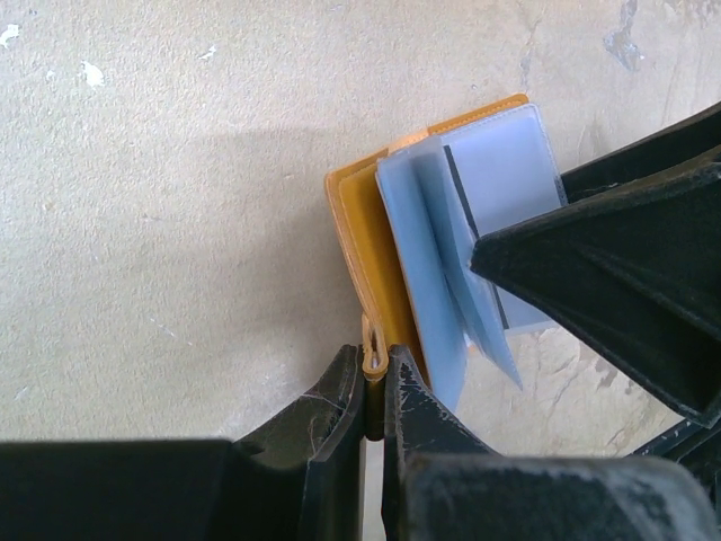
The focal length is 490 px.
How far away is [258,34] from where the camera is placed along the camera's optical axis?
17.9 centimetres

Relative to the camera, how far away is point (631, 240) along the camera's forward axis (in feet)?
0.39

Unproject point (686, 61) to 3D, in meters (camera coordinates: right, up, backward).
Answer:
(0.213, 0.137, -0.297)

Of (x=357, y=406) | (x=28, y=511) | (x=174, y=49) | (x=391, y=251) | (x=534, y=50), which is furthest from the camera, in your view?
(x=534, y=50)

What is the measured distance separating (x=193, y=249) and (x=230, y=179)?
2.8 cm

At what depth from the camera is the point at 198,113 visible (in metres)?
0.17

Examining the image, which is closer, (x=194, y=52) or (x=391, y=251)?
(x=391, y=251)

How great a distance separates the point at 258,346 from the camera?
0.18m

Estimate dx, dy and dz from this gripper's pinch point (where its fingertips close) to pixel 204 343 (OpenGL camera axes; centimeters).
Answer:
(-6.0, 0.1, -2.7)

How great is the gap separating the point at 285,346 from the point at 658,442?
0.853 ft

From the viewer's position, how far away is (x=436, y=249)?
162mm

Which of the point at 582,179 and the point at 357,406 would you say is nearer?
the point at 357,406

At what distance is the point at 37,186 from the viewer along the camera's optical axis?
0.501 ft

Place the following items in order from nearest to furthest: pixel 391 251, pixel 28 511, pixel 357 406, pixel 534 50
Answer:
pixel 28 511 → pixel 357 406 → pixel 391 251 → pixel 534 50

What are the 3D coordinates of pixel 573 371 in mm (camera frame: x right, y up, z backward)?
(120, -57, -261)

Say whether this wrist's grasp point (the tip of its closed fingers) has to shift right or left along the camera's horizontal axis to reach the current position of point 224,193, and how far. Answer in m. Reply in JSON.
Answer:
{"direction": "left", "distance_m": 0.053}

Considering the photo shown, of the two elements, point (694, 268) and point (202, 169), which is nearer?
point (694, 268)

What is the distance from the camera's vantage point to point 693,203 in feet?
0.35

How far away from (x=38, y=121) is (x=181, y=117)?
4.0cm

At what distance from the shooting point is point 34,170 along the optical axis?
152 mm

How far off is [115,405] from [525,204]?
15.1 cm

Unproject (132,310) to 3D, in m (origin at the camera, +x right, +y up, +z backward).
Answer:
(-0.074, -0.013, -0.165)

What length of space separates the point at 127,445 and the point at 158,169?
14.8 centimetres

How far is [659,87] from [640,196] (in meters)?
0.23

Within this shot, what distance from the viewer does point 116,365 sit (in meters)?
0.16

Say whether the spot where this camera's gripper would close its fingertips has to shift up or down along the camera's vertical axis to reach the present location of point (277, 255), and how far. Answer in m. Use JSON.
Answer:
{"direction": "up", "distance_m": 0.032}

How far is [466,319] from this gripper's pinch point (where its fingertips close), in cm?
4.0
